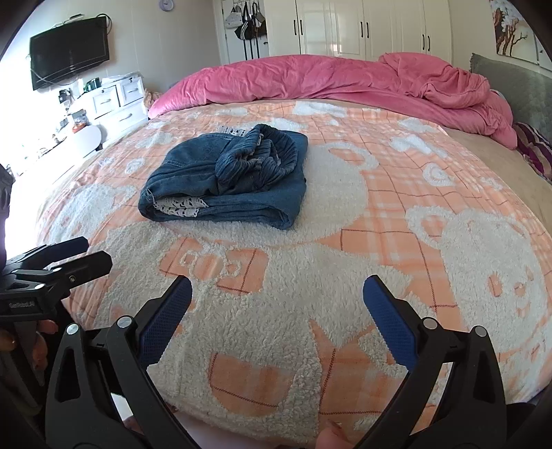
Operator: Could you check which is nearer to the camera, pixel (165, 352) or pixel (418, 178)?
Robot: Pixel (165, 352)
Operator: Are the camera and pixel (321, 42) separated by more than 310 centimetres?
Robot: Nope
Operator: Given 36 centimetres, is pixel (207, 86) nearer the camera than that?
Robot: Nope
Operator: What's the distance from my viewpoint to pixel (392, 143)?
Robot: 36.0 centimetres
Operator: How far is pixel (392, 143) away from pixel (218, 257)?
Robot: 38.4 centimetres
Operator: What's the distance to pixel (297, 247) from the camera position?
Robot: 18.7 centimetres
